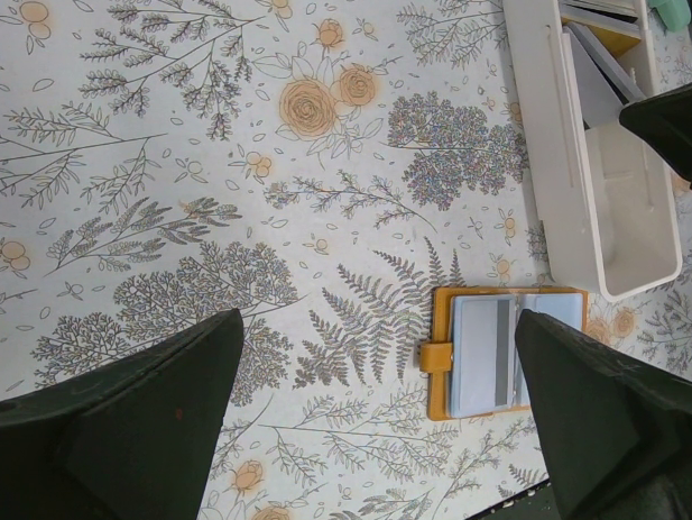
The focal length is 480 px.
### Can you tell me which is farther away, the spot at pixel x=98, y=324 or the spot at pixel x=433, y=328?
spot at pixel x=433, y=328

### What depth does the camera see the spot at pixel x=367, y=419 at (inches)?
13.8

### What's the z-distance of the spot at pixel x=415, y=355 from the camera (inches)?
14.3

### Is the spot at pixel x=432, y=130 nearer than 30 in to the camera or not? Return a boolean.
true

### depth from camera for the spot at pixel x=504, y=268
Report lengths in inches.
15.4

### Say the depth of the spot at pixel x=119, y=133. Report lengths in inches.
11.6

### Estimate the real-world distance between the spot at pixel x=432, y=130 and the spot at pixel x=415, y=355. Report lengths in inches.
6.8

